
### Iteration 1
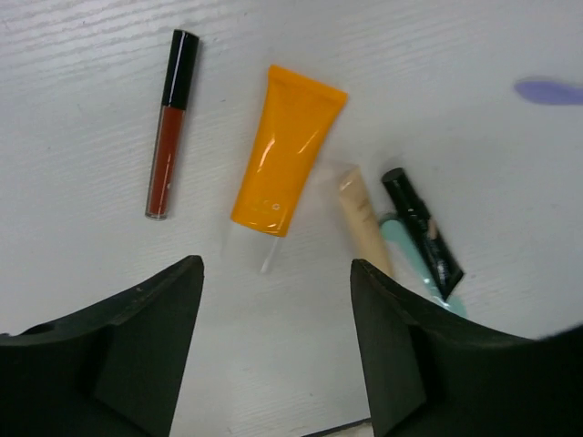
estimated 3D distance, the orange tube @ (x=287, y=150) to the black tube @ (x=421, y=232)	98 mm.
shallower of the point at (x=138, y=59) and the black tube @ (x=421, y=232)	The point at (x=138, y=59).

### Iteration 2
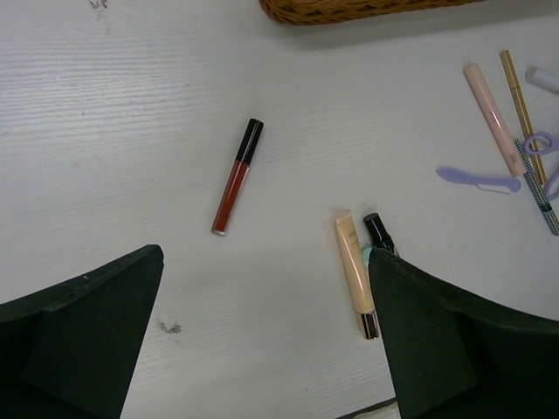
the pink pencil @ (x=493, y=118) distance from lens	349 mm.
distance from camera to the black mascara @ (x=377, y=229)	322 mm.
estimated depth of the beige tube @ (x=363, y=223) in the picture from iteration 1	220 mm.
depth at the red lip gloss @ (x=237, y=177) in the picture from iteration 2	291 mm.
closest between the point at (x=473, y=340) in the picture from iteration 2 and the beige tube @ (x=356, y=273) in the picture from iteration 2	The point at (x=473, y=340) in the picture from iteration 2.
